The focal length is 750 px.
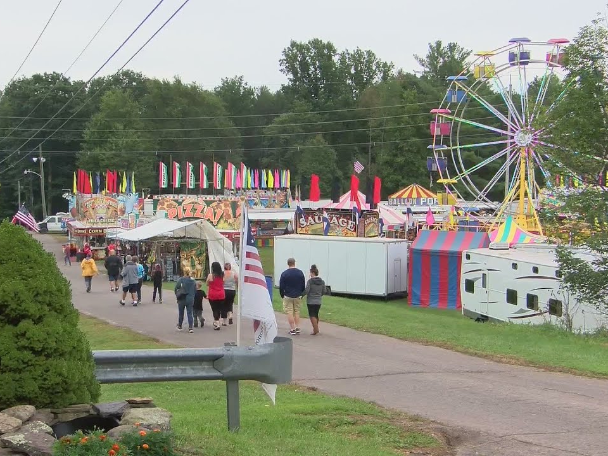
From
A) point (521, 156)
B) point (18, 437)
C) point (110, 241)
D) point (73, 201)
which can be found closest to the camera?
point (18, 437)

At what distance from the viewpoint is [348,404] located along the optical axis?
9070 mm

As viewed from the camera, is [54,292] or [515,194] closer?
[54,292]

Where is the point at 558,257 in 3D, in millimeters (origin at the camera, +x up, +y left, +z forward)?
(-703, -6082, 17995)

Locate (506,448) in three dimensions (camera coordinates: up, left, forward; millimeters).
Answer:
(-2124, -1953, 7274)

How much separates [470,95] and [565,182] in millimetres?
18660

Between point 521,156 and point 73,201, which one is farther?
point 73,201

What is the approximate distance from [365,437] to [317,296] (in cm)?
1000

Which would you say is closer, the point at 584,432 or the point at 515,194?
the point at 584,432

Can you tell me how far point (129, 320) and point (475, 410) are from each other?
13.5 meters

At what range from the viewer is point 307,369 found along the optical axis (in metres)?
12.8

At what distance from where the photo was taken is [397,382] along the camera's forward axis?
37.2 ft

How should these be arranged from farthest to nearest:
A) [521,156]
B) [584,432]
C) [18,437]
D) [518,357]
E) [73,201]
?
1. [73,201]
2. [521,156]
3. [518,357]
4. [584,432]
5. [18,437]

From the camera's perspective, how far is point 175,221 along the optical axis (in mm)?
33746

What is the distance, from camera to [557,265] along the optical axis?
1942 centimetres

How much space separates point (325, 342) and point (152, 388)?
5972mm

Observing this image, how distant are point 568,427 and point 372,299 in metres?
21.4

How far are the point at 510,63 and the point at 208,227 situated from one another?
52.9ft

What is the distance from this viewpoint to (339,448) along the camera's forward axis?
649 cm

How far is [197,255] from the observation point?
109ft

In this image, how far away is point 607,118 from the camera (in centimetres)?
1752

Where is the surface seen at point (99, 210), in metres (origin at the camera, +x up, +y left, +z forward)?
(1.20, 14.10, 51.52)

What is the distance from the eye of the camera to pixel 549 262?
793 inches
